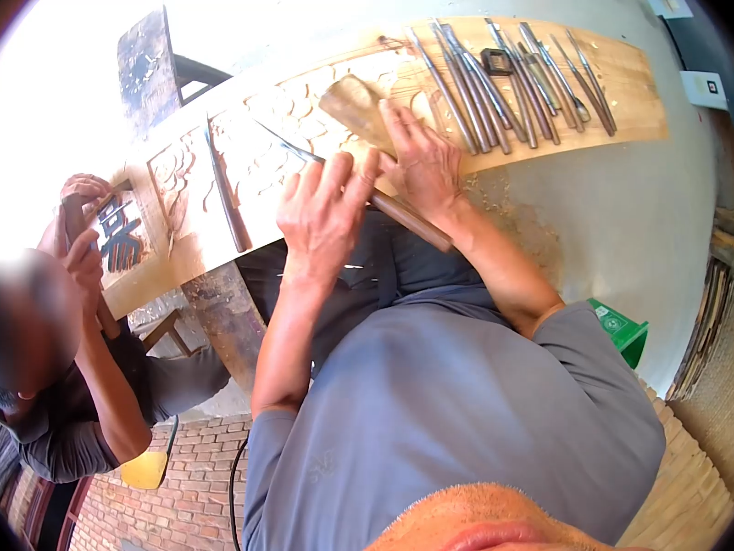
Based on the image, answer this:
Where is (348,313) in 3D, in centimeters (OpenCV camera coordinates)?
(-3.5, 7.1, 52.3)

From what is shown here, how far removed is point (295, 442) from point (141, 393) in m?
0.745

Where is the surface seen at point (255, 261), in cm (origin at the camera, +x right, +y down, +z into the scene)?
(-22.2, -2.9, 52.9)

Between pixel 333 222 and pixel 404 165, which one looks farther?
pixel 404 165

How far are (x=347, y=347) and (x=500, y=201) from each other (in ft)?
3.231

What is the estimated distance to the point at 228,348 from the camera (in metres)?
0.551

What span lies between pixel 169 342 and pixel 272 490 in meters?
1.380

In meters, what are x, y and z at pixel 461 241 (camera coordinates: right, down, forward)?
(0.123, -0.044, 0.353)

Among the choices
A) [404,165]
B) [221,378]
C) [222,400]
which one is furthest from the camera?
[222,400]

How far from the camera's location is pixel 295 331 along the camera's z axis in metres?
0.333

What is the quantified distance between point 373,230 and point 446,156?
0.588ft

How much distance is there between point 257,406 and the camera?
35.9 centimetres

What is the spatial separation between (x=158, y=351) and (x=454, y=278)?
5.122 feet

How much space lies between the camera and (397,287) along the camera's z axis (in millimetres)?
456

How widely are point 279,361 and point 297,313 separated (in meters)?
0.078

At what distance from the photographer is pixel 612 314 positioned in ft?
3.799

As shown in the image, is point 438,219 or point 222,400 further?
point 222,400

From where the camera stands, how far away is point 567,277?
1.225 meters

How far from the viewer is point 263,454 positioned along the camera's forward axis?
0.271 metres

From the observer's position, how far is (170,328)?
0.986m

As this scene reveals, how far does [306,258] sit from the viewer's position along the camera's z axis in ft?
0.966

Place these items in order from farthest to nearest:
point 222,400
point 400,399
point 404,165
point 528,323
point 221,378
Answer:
point 222,400 > point 221,378 > point 528,323 > point 404,165 > point 400,399
